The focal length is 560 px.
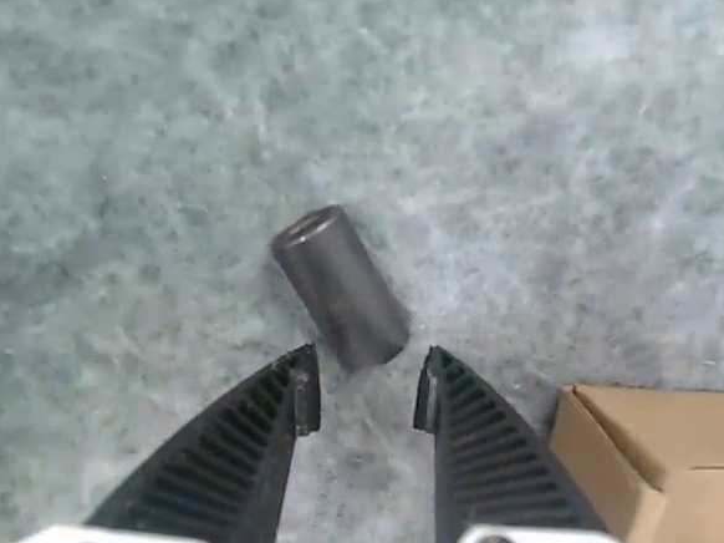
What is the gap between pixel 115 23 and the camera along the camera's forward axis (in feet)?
0.386

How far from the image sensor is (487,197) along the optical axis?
14.3cm

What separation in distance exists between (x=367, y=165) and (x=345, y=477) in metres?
0.087

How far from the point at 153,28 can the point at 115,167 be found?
0.102ft

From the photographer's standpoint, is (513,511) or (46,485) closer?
(513,511)

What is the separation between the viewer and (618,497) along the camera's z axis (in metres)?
0.129

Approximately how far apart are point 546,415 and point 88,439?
12.5 cm

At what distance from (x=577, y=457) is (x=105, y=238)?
130mm

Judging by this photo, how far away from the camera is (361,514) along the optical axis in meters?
0.163

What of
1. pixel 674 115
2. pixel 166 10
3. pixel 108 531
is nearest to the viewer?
pixel 108 531

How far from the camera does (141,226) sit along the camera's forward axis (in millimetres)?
130

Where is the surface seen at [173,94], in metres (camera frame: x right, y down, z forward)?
(-0.042, -0.039, 0.124)

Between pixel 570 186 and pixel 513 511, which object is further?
pixel 570 186

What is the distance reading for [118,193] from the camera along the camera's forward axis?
0.128 metres

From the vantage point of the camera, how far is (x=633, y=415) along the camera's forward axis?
0.146 m

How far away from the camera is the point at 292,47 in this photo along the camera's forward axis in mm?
125

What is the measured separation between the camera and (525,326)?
0.156 m

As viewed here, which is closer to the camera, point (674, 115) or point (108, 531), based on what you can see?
point (108, 531)

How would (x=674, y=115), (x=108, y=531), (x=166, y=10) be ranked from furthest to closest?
(x=674, y=115) > (x=166, y=10) > (x=108, y=531)

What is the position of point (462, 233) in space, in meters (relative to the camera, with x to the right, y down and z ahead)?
(0.026, -0.010, 0.145)

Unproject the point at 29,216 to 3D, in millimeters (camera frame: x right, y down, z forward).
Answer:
(-75, -12, 126)

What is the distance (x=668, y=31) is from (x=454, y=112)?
5.6 cm

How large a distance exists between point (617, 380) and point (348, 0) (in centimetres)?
12.6
